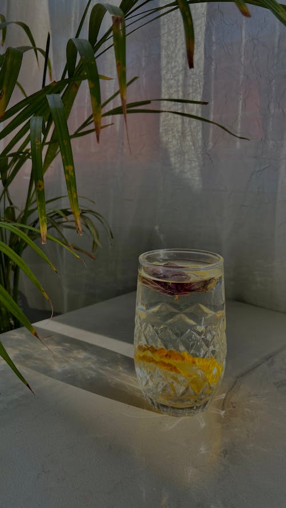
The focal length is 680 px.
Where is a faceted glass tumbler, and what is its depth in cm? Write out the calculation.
Location: (180, 328)
Opposite edges: (179, 415), (180, 248)
Span in the image = sqrt((180 - 179)^2 + (415 - 248)^2) = 167 px
True span ≈ 13.0 cm
Depth = focal length * true span / span in the image = 680 * 13.0 / 167 = 52.9 cm
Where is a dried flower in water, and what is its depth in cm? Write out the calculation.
Location: (177, 284)
Opposite edges: (138, 280), (214, 287)
Span in the image = sqrt((214 - 138)^2 + (287 - 280)^2) = 76 px
True span ≈ 5.8 cm
Depth = focal length * true span / span in the image = 680 * 5.8 / 76 = 51.9 cm
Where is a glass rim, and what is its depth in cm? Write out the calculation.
Location: (186, 251)
Opposite edges: (138, 256), (223, 260)
Span in the image = sqrt((223 - 138)^2 + (260 - 256)^2) = 85 px
True span ≈ 6.8 cm
Depth = focal length * true span / span in the image = 680 * 6.8 / 85 = 54.4 cm
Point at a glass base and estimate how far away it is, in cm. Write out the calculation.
Location: (177, 410)
Opposite edges: (152, 407), (204, 410)
Span in the image = sqrt((204 - 152)^2 + (410 - 407)^2) = 52 px
True span ≈ 4.2 cm
Depth = focal length * true span / span in the image = 680 * 4.2 / 52 = 54.9 cm
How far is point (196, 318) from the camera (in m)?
0.523
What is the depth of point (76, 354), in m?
0.675
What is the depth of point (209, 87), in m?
0.852
